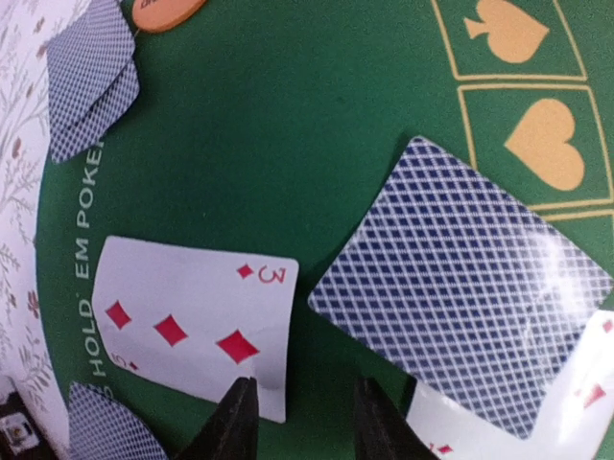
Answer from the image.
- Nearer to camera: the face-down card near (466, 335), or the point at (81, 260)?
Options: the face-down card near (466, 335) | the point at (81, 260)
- the face-down card near (466, 335)
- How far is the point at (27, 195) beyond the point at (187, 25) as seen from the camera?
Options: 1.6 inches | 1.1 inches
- 1.1 inches
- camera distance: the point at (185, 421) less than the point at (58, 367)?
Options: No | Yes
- Yes
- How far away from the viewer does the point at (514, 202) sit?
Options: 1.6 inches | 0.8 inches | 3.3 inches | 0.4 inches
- 3.3 inches
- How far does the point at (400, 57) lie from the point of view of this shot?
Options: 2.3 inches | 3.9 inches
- 3.9 inches
